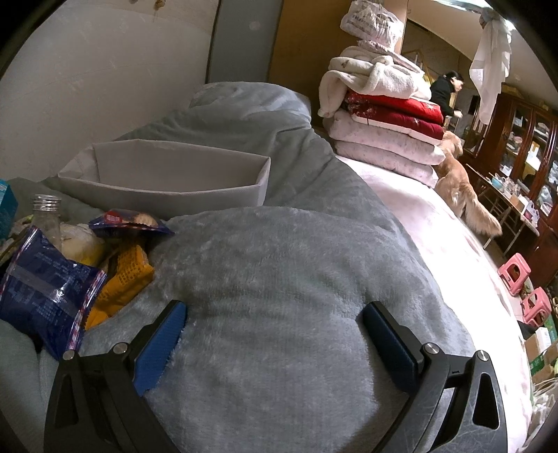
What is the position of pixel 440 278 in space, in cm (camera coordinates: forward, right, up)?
(39.0, 38.1, -8.1)

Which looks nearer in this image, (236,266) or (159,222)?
(236,266)

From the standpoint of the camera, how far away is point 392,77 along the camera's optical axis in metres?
0.587

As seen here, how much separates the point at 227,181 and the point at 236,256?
0.820 ft

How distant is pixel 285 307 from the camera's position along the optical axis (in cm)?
8.9

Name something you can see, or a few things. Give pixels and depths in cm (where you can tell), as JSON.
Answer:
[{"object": "small blue packet", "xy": [129, 221]}, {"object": "yellow packet", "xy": [121, 278], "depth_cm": 12.5}, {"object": "metal cap", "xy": [46, 202]}, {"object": "person", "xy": [444, 90]}, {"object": "dark blue snack bag", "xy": [45, 289]}, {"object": "tan dog", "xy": [463, 188]}]

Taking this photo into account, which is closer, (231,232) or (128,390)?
(128,390)

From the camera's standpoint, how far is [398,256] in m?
0.119

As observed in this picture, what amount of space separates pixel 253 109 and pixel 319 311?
62.2 centimetres

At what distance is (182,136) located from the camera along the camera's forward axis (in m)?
0.445

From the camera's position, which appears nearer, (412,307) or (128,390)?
(128,390)

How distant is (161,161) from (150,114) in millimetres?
754

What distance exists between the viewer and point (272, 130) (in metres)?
0.490

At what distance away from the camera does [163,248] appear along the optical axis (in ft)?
0.530

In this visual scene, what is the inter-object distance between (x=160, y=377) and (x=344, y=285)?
0.306ft

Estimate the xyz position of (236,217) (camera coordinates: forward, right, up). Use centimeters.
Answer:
(15.4, -2.9, 1.9)

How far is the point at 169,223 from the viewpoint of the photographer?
0.622 feet

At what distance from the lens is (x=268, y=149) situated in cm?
44.9
